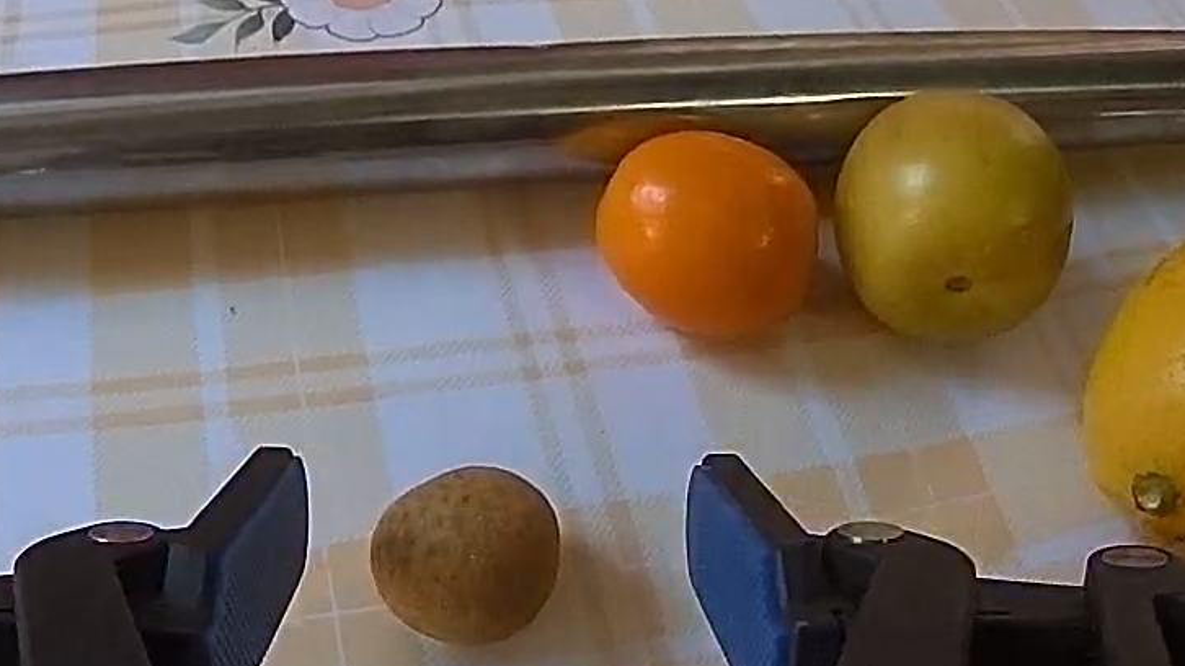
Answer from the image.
width of the small brown fruit located at x=462, y=554? No need to be exact. 0.03 m
Distance of the green-yellow fruit located at x=952, y=208 from the lens? No need to be exact. 0.20 m
Who's closer to the camera, the small brown fruit located at x=462, y=554 or the long telescopic metal pole? the small brown fruit
